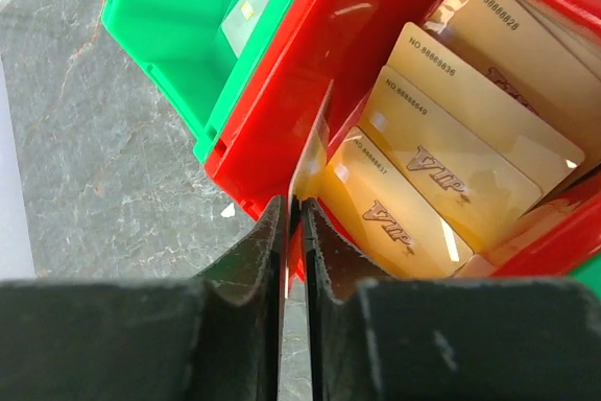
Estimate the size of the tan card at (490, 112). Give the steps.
Actual size ≈ 8.6 cm
Edges: (399, 35), (566, 176)
Size in pixels = sqrt((566 - 399)^2 + (176 - 35)^2) = 219 px
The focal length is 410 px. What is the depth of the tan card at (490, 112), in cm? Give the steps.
Depth = focal length * actual size / size in pixels = 410 * 8.6 / 219 = 16.1 cm
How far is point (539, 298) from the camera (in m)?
0.033
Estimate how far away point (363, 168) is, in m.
0.217
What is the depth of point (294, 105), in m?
0.186
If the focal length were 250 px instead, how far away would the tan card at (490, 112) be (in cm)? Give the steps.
Depth = focal length * actual size / size in pixels = 250 * 8.6 / 219 = 9.8 cm
